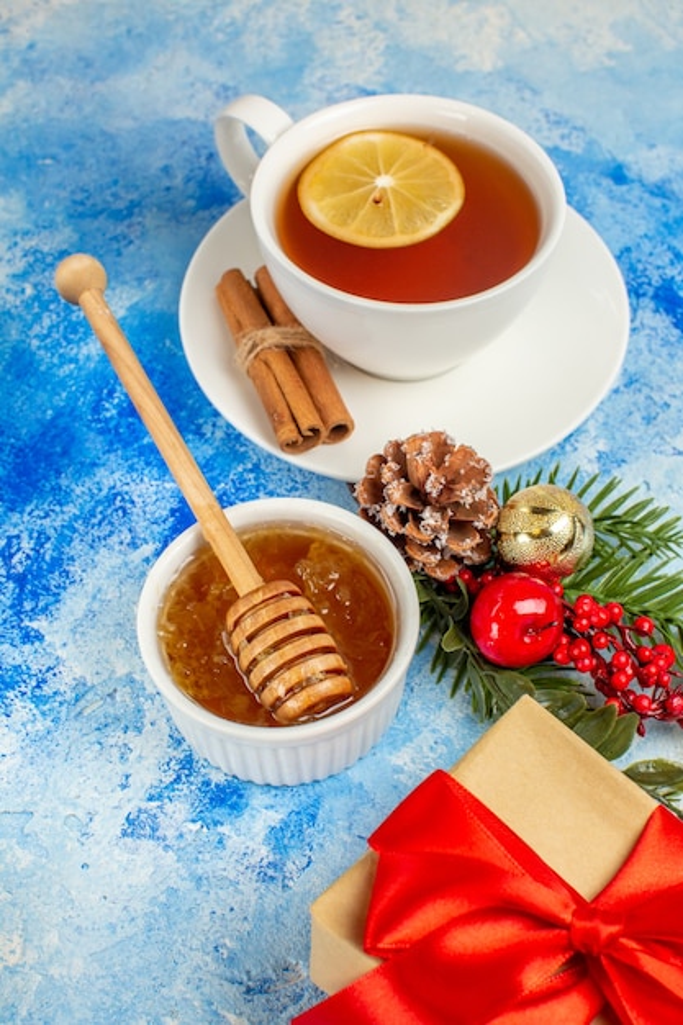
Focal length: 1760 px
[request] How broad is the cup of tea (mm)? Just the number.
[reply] 92
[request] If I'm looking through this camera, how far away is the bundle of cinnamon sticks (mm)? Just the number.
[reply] 579
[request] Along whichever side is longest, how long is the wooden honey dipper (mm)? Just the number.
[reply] 149
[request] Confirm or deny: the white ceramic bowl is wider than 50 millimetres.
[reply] Yes.
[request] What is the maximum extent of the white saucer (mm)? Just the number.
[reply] 145
